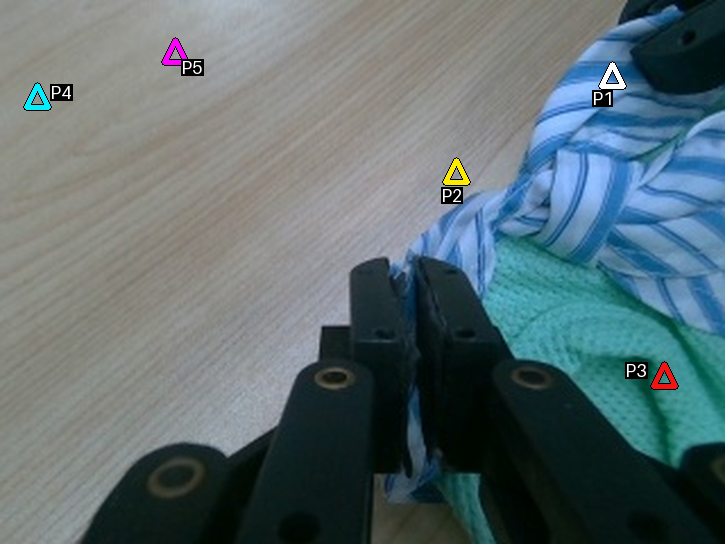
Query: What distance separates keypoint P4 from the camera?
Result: 0.155m.
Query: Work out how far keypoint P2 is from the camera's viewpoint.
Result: 0.152m.
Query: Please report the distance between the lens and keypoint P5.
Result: 0.164m.
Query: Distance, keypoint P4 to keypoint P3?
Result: 0.192m.
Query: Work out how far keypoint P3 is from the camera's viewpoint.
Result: 0.101m.
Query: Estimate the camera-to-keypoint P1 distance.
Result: 0.118m.
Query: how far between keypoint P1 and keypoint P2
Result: 0.049m.
